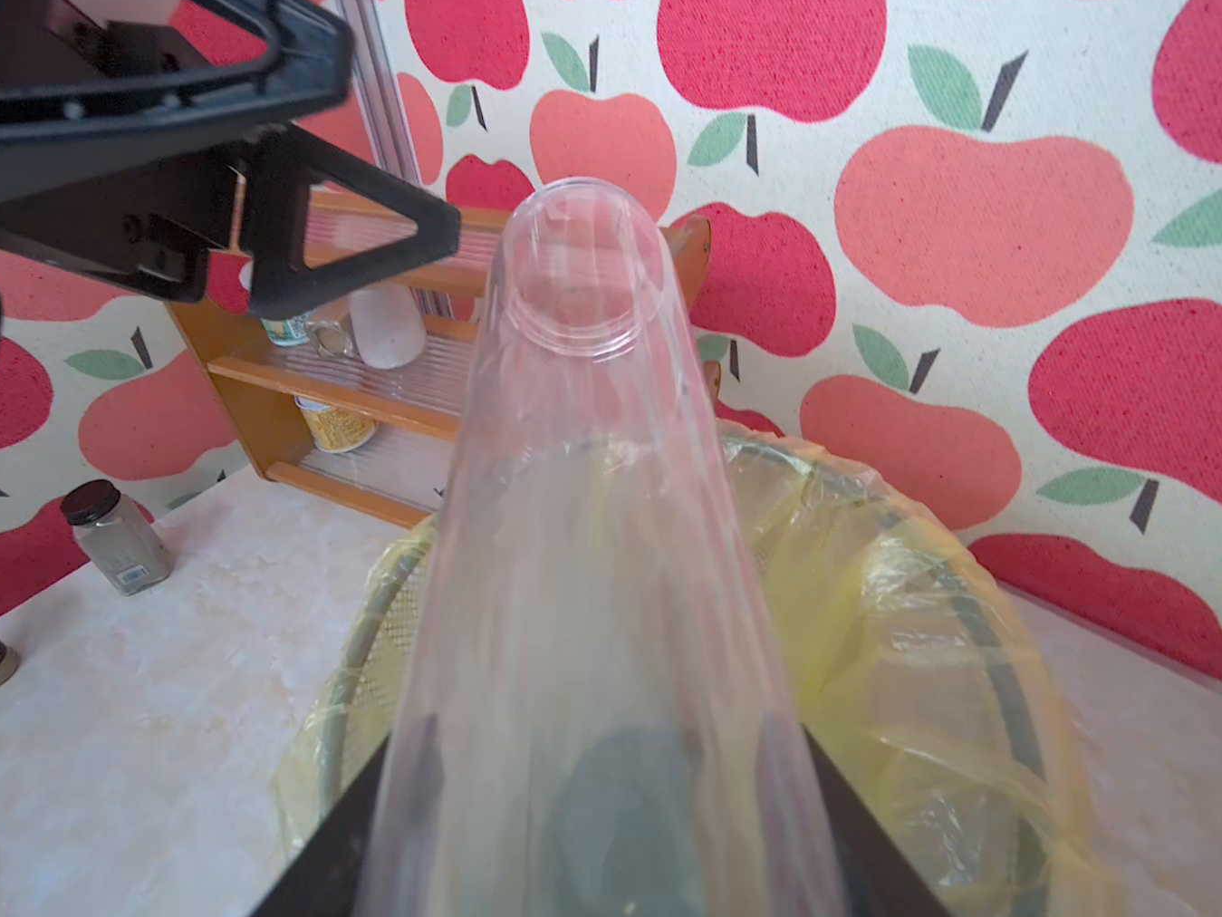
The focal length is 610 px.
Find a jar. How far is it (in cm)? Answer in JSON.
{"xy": [123, 546], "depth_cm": 57.5}
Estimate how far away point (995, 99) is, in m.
0.41
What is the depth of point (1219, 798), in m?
0.40
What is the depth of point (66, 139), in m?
0.11
